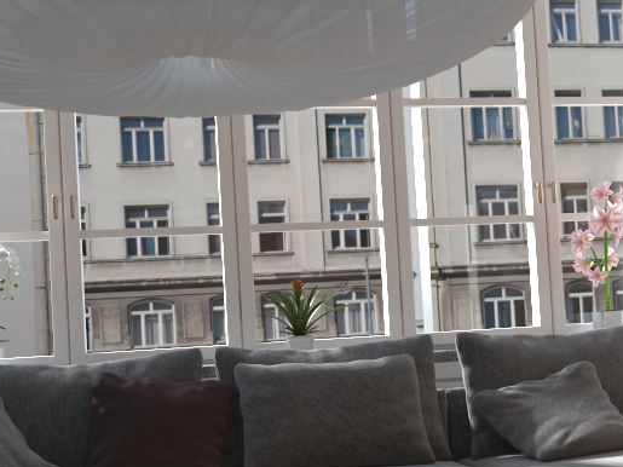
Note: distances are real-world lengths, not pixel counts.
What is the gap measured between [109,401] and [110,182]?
191 feet

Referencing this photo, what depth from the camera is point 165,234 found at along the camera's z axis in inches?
178

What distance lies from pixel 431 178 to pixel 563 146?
697 centimetres

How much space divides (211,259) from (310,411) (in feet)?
185

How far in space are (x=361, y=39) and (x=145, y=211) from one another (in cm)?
5935

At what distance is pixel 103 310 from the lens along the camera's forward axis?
6035 cm

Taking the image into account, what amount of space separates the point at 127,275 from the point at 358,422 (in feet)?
189

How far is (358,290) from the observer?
58078mm

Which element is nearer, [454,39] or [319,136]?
[454,39]

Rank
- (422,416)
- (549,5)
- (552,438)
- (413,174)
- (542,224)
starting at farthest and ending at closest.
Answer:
(413,174)
(549,5)
(542,224)
(422,416)
(552,438)

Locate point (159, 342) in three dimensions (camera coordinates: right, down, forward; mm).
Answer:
(-8311, 6043, 59779)

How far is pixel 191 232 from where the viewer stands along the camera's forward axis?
4.55 metres

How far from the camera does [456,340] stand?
4.07 metres

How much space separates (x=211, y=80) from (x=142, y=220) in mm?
58954

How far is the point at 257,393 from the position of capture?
12.2 ft

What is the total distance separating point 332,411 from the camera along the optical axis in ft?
12.1

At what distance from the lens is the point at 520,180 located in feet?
178

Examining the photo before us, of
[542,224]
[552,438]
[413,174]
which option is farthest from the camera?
[413,174]

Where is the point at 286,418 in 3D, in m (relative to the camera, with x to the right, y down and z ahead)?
(-0.09, 0.63, 3.67)

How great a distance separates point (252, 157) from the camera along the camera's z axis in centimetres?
5993

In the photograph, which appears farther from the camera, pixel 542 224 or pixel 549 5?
pixel 549 5

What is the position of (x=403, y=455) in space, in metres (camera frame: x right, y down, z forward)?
(0.32, 0.77, 3.65)
